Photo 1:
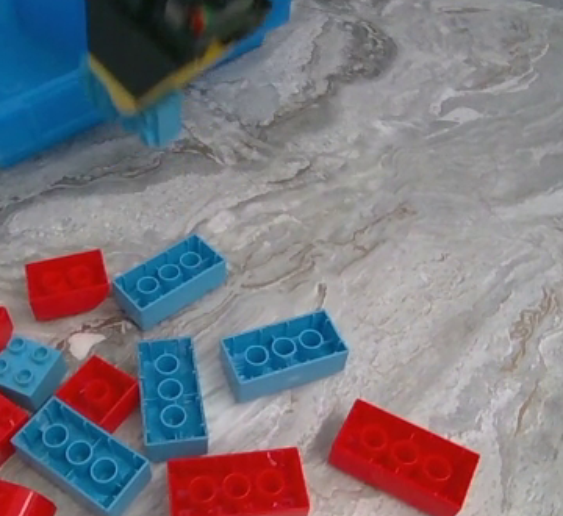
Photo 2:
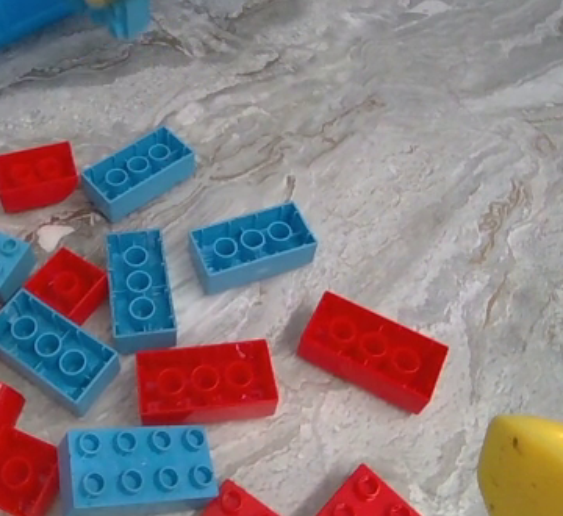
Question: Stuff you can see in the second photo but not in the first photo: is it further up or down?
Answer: Down.

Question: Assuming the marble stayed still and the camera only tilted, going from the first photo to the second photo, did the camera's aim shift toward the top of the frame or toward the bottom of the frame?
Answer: Toward the bottom of the frame.

